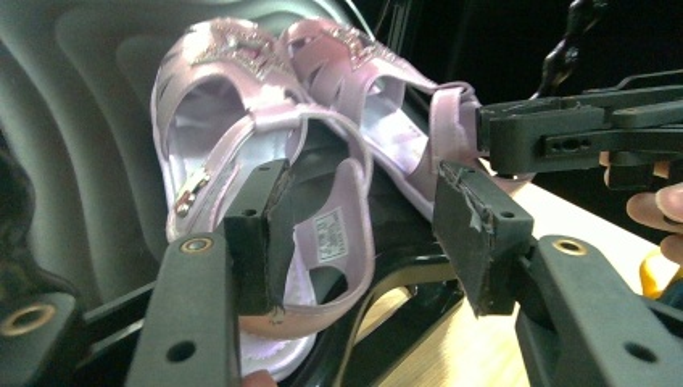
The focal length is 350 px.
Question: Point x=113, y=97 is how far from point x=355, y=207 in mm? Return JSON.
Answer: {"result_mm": 135}

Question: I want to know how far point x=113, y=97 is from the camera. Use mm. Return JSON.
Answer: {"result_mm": 172}

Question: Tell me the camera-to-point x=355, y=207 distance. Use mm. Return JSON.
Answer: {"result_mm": 135}

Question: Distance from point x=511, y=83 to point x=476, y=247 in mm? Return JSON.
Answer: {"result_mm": 1266}

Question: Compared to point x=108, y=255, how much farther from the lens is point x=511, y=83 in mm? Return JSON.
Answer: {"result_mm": 1030}

